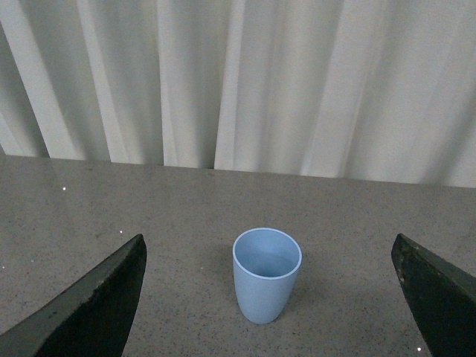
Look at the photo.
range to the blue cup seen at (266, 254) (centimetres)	38.4
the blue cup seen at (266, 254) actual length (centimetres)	11.2
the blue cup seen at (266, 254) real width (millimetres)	68
